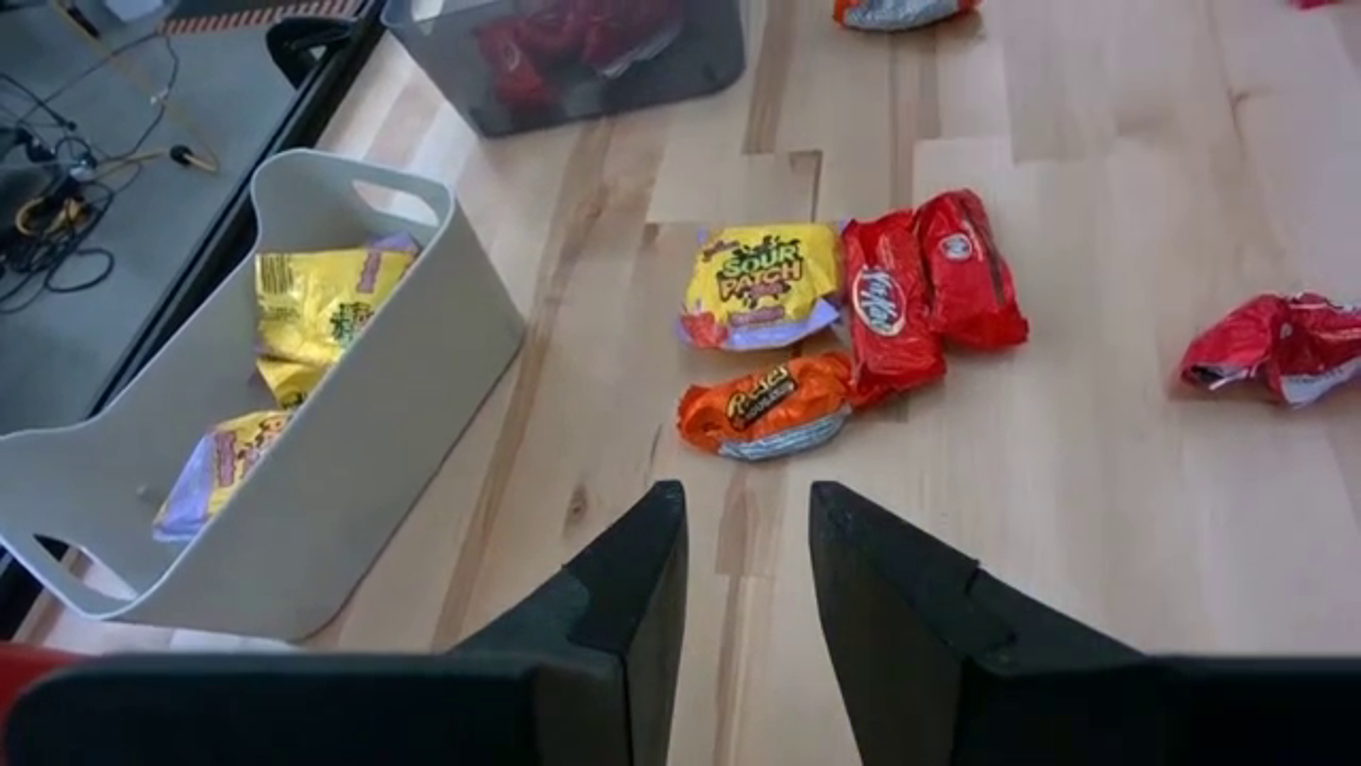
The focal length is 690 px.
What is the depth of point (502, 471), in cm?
30.0
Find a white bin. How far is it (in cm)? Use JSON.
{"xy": [262, 577], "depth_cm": 24.6}
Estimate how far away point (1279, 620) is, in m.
0.199
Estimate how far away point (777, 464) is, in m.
0.267
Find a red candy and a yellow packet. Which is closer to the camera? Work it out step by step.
Red candy: pixel (981, 322), depth ≈ 25.7 cm
Yellow packet: pixel (768, 275), depth ≈ 29.9 cm
Depths: 25.7 < 29.9
Closer: red candy
